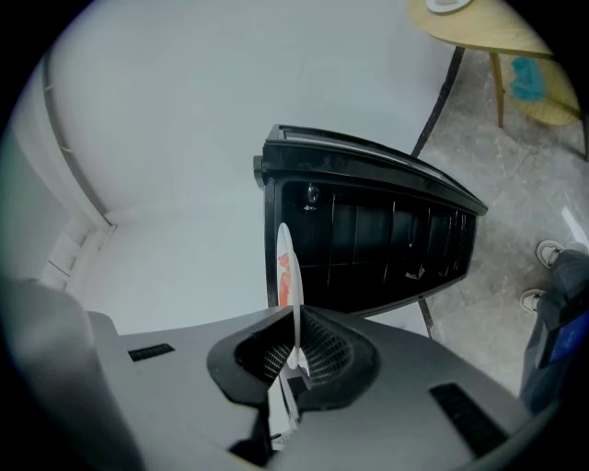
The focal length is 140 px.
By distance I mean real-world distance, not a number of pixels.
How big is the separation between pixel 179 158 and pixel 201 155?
0.17m

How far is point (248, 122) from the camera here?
614 mm

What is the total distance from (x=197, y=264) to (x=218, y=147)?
73.1cm

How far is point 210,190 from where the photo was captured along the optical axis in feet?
2.88

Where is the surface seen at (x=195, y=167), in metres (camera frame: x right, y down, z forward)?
(-0.656, -0.449, 0.742)

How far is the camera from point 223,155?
0.73 m

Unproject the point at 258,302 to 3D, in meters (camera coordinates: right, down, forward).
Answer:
(-0.202, 0.356, 0.696)

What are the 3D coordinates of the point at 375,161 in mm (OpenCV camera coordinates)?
(157, -147, 232)

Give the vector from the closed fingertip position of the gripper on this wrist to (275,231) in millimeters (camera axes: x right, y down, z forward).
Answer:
(-34, -63, 174)

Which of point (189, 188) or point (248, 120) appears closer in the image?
point (248, 120)

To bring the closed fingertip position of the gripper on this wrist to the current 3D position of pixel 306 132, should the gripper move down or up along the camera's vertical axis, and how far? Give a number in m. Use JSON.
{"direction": "up", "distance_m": 0.451}

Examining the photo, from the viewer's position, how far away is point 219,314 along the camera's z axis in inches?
24.59

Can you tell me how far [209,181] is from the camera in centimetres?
83.0

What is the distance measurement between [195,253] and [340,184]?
3.101ft

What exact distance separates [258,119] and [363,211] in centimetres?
73.8

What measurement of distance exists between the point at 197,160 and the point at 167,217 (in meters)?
0.56

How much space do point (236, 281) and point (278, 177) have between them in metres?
0.69

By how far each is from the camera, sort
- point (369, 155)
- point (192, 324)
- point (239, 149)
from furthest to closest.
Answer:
point (239, 149) → point (192, 324) → point (369, 155)

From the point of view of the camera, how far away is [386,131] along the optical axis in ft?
2.23

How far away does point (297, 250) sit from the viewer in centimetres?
63.0

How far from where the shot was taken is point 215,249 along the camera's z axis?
83.9 cm

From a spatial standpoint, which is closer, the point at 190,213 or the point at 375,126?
the point at 375,126

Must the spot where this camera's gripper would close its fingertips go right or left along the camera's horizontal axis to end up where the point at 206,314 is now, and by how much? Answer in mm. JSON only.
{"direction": "left", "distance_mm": 468}

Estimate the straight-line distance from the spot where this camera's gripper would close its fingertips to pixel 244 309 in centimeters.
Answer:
70.0

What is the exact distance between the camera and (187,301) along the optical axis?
2.049 feet

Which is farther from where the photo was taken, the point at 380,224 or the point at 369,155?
the point at 380,224

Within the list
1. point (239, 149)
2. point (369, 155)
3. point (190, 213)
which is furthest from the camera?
point (190, 213)
